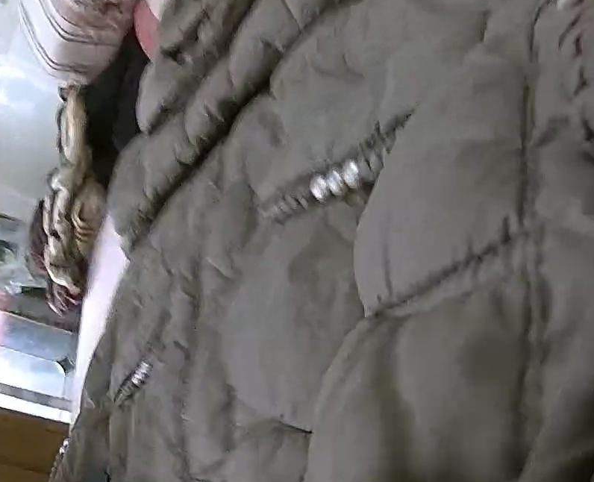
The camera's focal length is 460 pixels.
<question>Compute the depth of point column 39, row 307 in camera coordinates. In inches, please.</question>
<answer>51.7 inches</answer>
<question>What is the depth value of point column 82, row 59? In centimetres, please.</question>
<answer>83.1 centimetres</answer>
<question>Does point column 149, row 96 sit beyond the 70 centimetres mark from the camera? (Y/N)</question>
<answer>N</answer>
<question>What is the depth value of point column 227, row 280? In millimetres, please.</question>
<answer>245 millimetres</answer>
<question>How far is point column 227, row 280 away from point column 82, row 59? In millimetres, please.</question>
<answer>827 millimetres</answer>
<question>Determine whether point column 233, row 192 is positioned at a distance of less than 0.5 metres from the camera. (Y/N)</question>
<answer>Y</answer>
